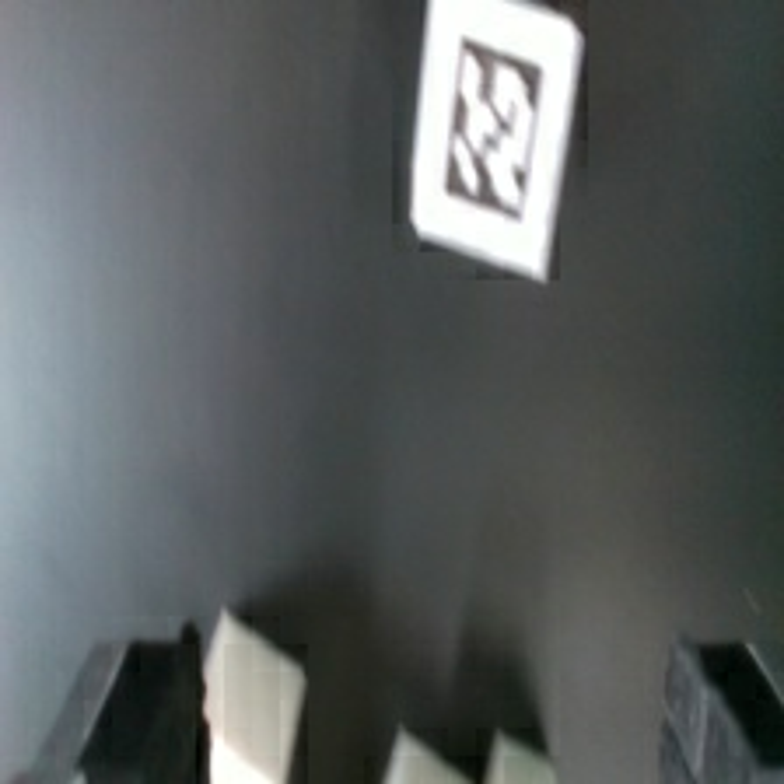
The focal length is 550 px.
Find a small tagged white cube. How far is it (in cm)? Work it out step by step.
Pixel: (498, 78)
Edge pixels: (419, 124), (564, 144)
Apparent size = √((564 − 419)² + (144 − 124)²) = 146 px
Real size ≈ 3.3 cm
Distance from the camera = focal length × real size / apparent size = 550 × 3.3 / 146 = 12.4 cm
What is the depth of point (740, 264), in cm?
15.9
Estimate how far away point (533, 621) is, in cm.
19.0
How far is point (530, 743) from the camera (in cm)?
20.2
